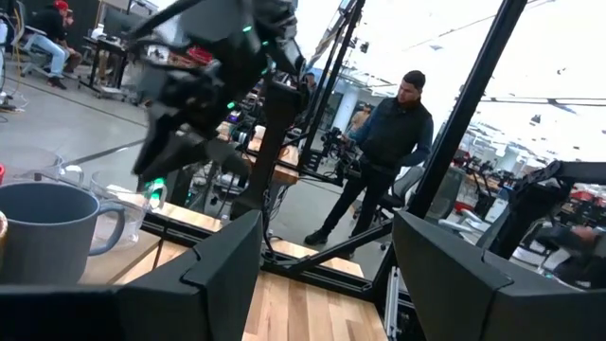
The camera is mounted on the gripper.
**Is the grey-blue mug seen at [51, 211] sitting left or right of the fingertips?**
left

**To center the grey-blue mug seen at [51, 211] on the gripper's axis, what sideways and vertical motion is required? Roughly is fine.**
left: 11 inches, down: 4 inches

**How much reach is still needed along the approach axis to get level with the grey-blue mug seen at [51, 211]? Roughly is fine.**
approx. 7 inches

